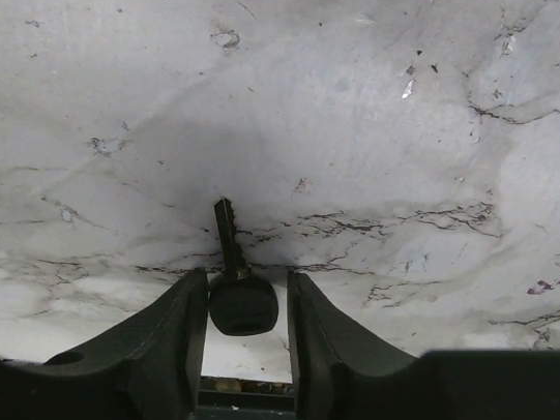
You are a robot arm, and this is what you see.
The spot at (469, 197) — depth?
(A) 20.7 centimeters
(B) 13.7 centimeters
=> B
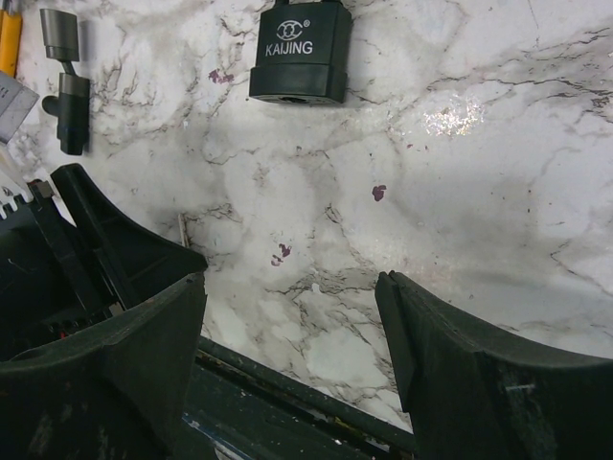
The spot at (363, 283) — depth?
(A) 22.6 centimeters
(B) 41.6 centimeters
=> A
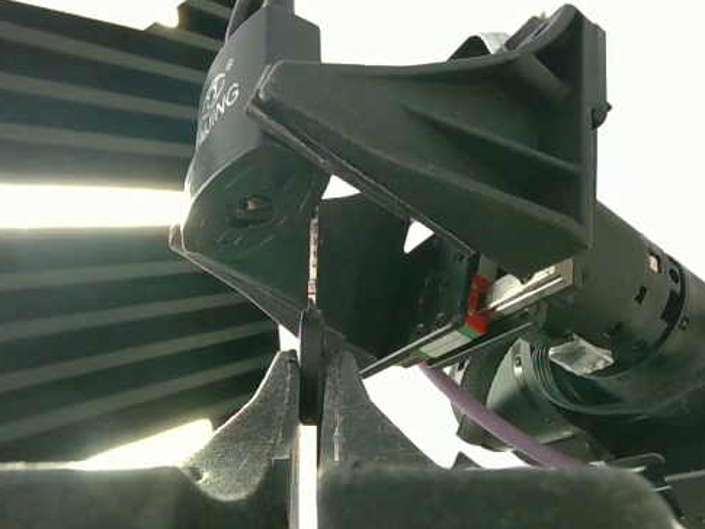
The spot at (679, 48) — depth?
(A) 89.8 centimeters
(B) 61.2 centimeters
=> B
